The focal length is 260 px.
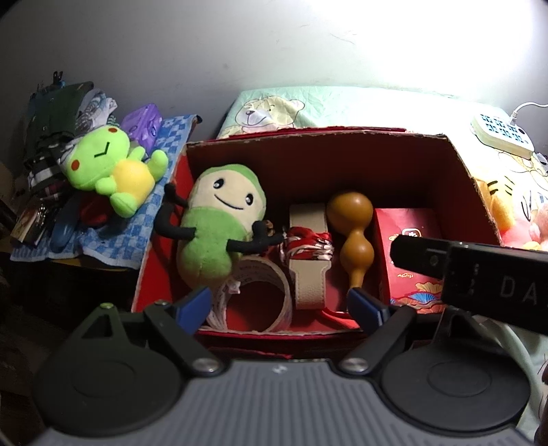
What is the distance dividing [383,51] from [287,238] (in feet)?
1.695

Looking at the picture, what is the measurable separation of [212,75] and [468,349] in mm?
699

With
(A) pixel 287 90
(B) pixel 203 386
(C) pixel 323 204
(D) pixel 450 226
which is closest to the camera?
(B) pixel 203 386

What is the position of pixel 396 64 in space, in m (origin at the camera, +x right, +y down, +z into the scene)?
(0.276, -0.399, 0.482)

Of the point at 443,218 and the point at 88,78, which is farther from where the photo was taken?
the point at 88,78

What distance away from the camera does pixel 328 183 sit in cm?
29.2

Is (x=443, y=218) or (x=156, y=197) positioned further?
(x=156, y=197)

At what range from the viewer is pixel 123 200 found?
1.103 ft

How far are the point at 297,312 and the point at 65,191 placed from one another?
0.583m

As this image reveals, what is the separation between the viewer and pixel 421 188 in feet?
0.944

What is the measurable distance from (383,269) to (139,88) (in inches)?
29.72

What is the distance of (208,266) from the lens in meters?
0.202

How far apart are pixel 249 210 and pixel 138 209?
28.1 centimetres

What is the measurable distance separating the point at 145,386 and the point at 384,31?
2.183ft

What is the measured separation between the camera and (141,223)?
15.28 inches

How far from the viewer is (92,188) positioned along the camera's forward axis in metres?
0.334

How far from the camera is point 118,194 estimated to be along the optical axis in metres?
0.336

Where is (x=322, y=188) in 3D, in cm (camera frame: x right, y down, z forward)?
(4.7, -4.7, 29.9)

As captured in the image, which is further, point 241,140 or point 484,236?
point 241,140

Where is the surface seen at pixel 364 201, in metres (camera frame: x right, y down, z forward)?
(0.093, -0.031, 0.280)

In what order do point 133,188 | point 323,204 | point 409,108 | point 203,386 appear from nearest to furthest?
point 203,386 < point 323,204 < point 133,188 < point 409,108

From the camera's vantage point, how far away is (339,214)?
0.924ft

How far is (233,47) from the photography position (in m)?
0.489
